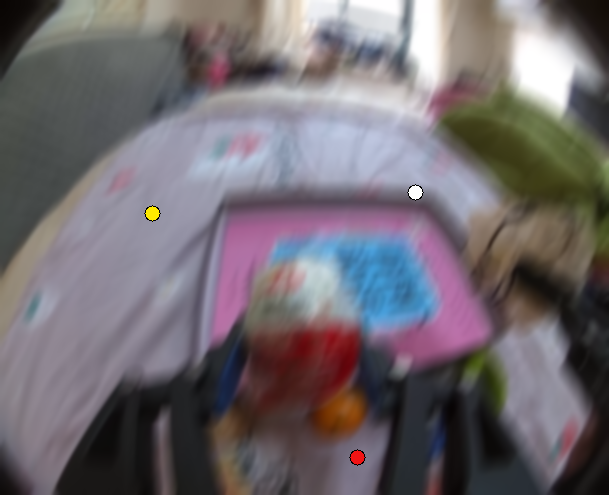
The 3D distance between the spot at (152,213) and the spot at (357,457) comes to 38.2 cm.
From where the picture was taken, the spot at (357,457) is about 12.7 cm away.
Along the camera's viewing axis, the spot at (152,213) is 29.7 cm out.
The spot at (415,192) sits 36.3 cm from the camera.
